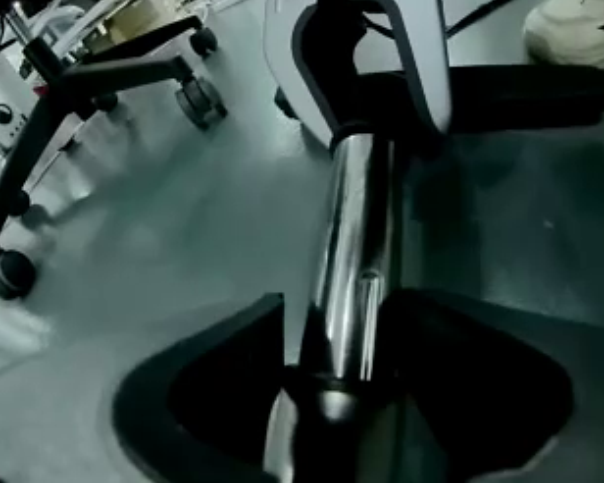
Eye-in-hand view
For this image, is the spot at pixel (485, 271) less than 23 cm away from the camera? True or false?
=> true
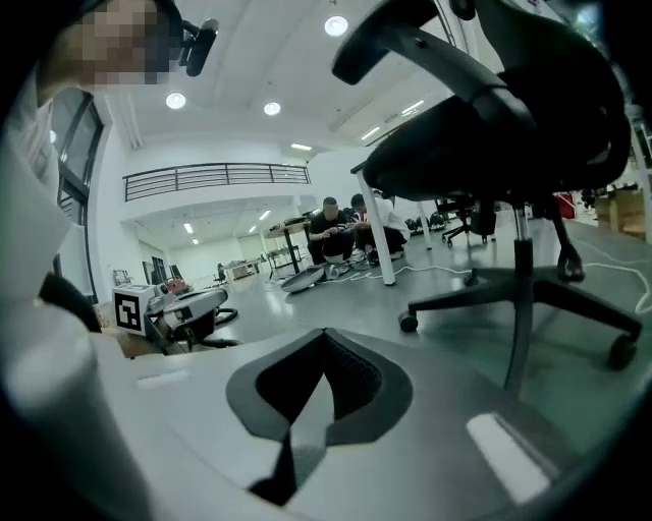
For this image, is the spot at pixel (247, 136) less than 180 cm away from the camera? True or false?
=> false
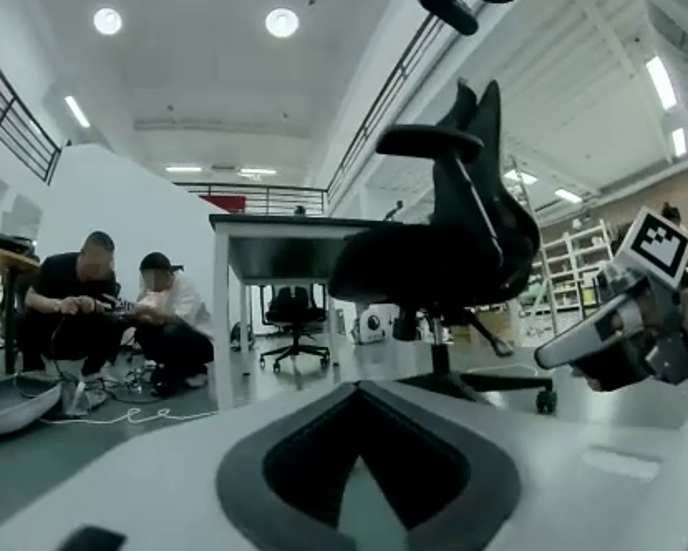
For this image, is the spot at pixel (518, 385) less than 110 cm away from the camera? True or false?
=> true
